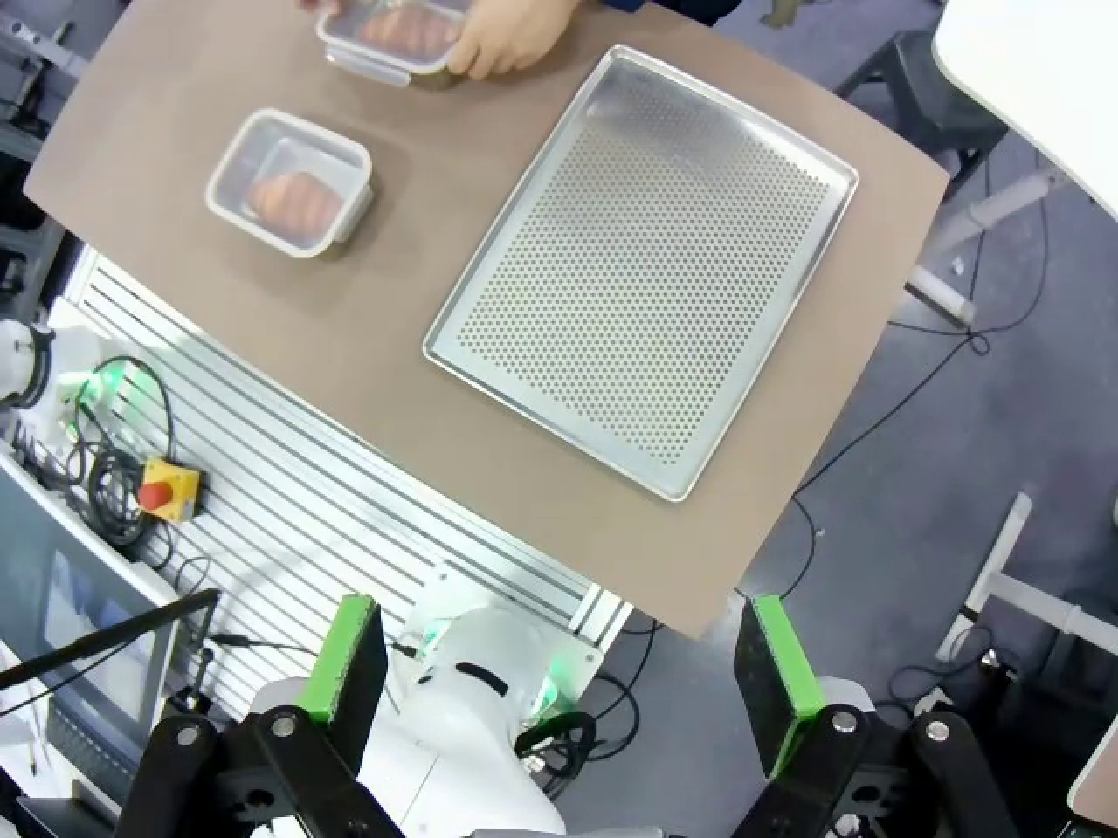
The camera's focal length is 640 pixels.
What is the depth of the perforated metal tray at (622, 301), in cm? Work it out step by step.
Actual span ≈ 30.8 cm
Edge pixels: (515, 189), (774, 342)
Span in the image = sqrt((774 - 515)^2 + (342 - 189)^2) = 301 px
Distance from the camera = focal length * actual span / span in the image = 640 * 30.8 / 301 = 65.5 cm
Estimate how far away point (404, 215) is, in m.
0.65
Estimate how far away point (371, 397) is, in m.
0.65
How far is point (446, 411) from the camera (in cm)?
64.5
